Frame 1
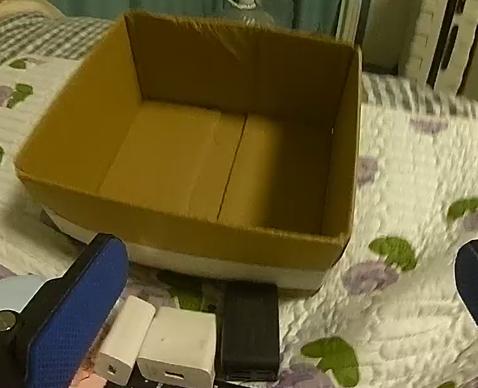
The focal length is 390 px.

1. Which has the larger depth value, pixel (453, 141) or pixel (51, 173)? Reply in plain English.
Pixel (453, 141) is more distant.
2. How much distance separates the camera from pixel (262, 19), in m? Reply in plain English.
Depth: 1.47 meters.
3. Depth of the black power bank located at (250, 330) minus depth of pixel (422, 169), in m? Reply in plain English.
Just about -0.11 meters.
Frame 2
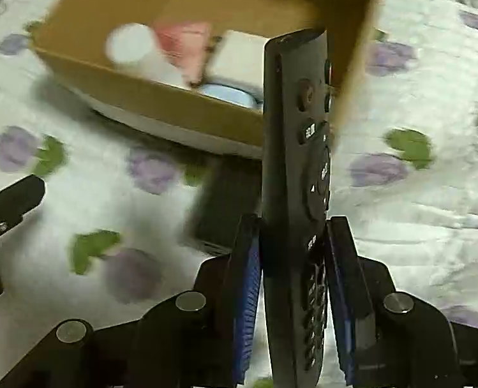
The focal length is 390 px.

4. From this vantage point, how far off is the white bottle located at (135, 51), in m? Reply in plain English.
0.23 meters, roughly.
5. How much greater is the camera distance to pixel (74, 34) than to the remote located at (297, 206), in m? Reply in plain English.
By about 0.17 meters.
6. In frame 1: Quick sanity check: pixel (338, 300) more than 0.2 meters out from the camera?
Yes
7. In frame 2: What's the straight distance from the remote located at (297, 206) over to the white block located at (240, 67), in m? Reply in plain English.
The distance is about 0.22 meters.
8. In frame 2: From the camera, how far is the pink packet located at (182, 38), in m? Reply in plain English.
Somewhere near 0.34 meters.
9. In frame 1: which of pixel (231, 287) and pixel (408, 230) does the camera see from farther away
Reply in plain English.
Pixel (408, 230) is farther.
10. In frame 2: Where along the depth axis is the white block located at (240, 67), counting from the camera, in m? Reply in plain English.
I'd estimate 0.30 meters.
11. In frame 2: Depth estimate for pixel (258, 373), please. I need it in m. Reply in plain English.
It's 0.22 meters away.
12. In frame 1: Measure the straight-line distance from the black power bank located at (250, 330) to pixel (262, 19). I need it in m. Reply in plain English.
Close to 1.46 meters.
